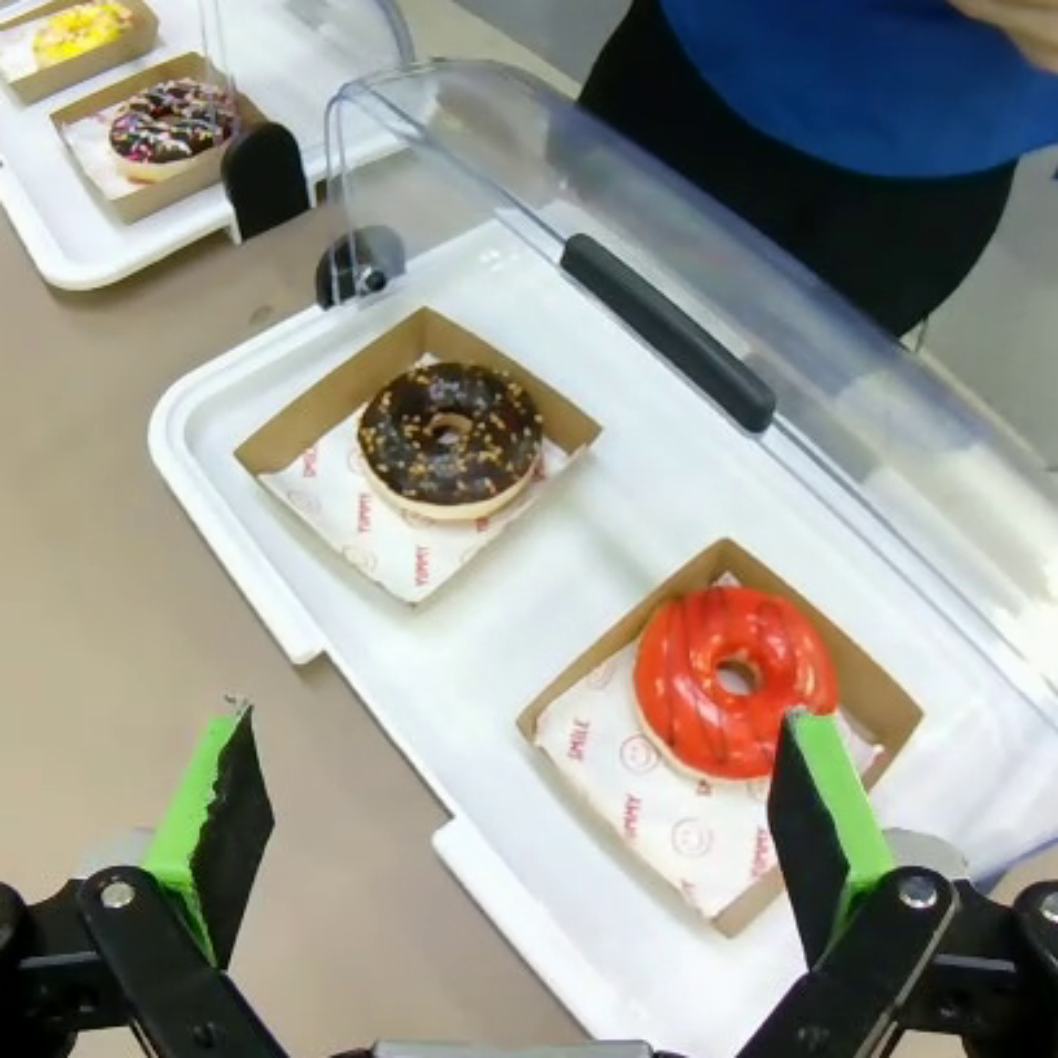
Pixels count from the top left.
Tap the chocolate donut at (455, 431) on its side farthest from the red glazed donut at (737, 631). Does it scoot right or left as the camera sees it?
right
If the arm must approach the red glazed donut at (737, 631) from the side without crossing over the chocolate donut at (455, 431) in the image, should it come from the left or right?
right
